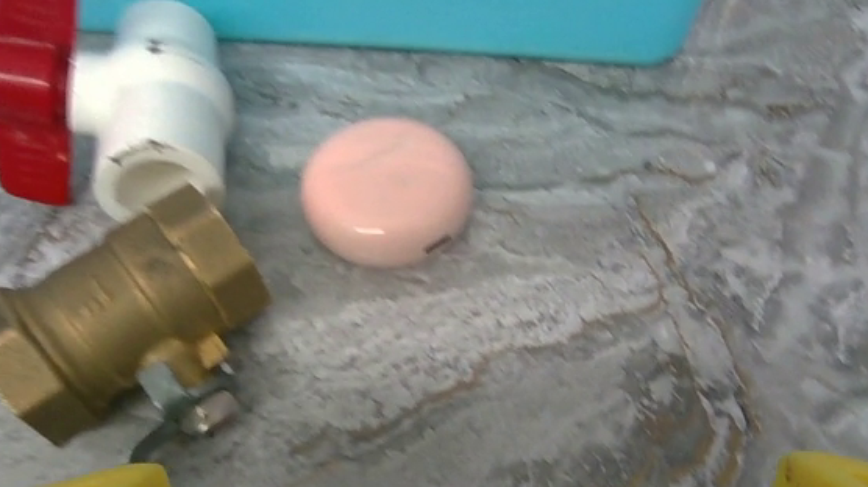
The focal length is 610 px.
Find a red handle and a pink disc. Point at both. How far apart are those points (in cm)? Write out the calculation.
Red handle: pixel (28, 81), depth ≈ 15.8 cm
Pink disc: pixel (387, 191), depth ≈ 16.6 cm
Offset across the image ≈ 9.7 cm
Depth offset = 16.6 - 15.8 = 0.8 cm
Distance = sqrt(offset across the image^2 + depth offset^2) = sqrt(9.7^2 + 0.8^2) = 9.7 cm
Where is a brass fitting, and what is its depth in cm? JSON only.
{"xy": [106, 311], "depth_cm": 13.0}
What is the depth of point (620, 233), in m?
0.187
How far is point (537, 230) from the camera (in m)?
0.186
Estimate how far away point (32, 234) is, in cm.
17.9
